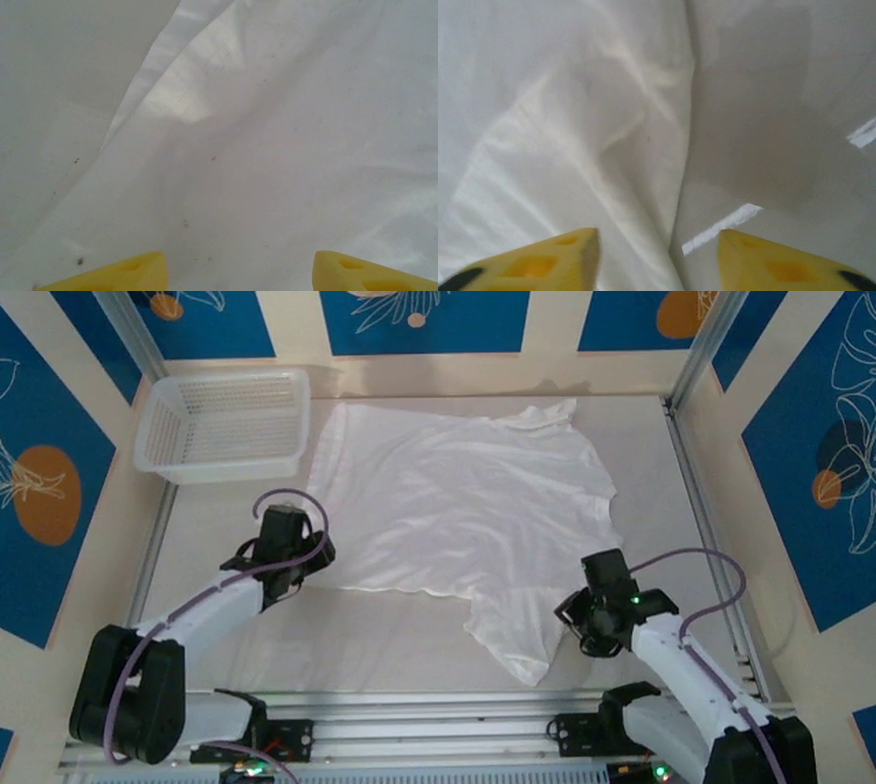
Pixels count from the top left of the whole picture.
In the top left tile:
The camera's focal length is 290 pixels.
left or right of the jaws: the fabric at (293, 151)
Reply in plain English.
Aligning the TCP with the fabric at (293, 151) requires a shift to the right.
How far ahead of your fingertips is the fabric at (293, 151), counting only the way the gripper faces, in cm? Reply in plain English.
The forward distance from the fingertips along the gripper's axis to the fabric at (293, 151) is 9.2 centimeters.
